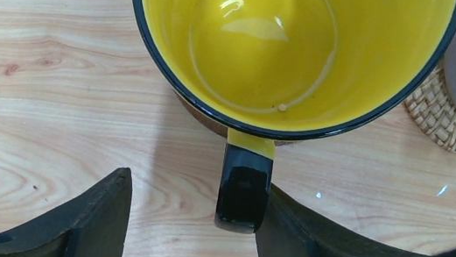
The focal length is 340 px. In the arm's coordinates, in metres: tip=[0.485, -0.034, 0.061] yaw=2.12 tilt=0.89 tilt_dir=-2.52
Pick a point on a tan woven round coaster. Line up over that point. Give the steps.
Tan woven round coaster: at (430, 106)
Going straight down, the gripper lands at: (197, 172)
Offset right in the image: about 0.120 m
Offset up in the image: about 0.038 m
Image right, in the arm's axes = (cos(yaw), sin(yaw)) = (cos(2.12), sin(2.12)) = (-0.522, 0.853)
Image up, in the arm's axes = (-sin(yaw), cos(yaw)) = (-0.853, -0.522)
Move = offset right * image right + offset up * image up = 0.120 * (-0.522, 0.853) + 0.038 * (-0.853, -0.522) = (-0.095, 0.083) m
Target = tip + move = (0.485, -0.034) + (-0.095, 0.083) = (0.390, 0.049) m
Distance to move = sqrt((-0.095)^2 + 0.083^2) = 0.126 m
Already lined up (within 0.02 m)? 0.126 >= 0.02, so no
